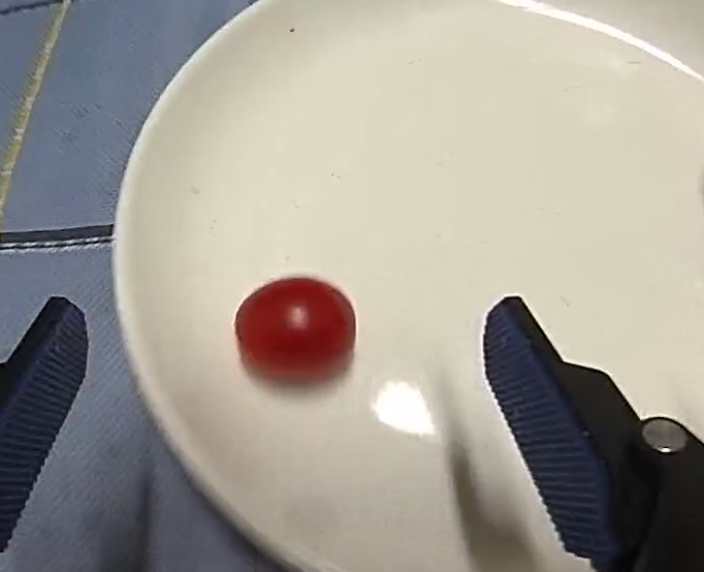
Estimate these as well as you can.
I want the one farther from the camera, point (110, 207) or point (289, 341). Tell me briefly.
Looks like point (110, 207).
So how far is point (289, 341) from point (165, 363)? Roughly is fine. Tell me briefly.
About 3 centimeters, straight-line.
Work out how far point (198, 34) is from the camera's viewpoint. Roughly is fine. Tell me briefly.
Maybe 27 centimeters.
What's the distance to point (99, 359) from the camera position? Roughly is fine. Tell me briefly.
About 20 centimeters from the camera.
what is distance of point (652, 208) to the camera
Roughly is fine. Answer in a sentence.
The camera is 20 centimeters from point (652, 208).
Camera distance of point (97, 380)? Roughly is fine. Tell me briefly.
19 centimeters, roughly.
